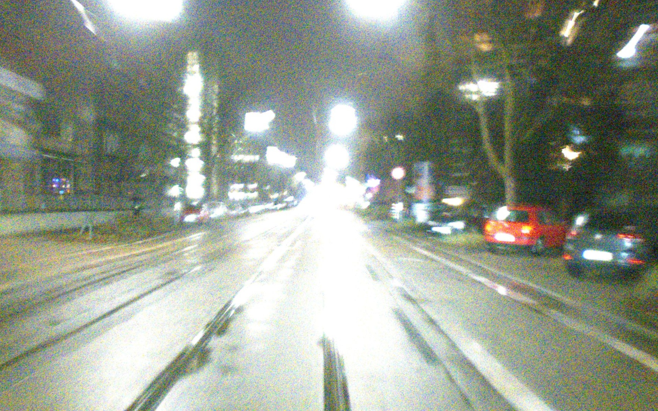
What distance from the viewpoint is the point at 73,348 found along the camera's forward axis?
634 centimetres

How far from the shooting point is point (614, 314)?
27.9ft

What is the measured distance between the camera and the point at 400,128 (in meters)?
36.5

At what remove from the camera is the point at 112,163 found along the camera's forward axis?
63.3 metres

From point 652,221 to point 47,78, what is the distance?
145 feet

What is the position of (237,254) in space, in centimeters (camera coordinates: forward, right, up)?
(1695, -258, -132)

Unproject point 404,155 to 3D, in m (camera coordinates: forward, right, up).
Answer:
(36.64, 4.63, 2.93)

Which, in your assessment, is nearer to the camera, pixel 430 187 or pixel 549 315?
pixel 549 315

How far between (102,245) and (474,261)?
47.1 ft

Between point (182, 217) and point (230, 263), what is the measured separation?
2763 centimetres

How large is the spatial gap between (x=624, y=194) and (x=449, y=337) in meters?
44.0

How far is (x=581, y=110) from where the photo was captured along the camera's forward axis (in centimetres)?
2743

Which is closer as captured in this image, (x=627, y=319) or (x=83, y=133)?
(x=627, y=319)

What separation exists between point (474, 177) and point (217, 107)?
20735 millimetres

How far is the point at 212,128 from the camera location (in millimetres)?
47694

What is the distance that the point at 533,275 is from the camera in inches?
511

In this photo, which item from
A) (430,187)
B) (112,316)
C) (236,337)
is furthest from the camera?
(430,187)

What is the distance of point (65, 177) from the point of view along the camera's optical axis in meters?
48.5

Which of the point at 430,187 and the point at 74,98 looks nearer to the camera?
the point at 430,187

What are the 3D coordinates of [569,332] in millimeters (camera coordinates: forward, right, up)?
(7418, 2969, -1498)

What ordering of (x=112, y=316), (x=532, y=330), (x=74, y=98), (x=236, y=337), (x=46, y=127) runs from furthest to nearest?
(x=74, y=98) → (x=46, y=127) → (x=112, y=316) → (x=532, y=330) → (x=236, y=337)

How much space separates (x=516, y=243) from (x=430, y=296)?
8.97m

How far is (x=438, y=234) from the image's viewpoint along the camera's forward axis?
2460cm
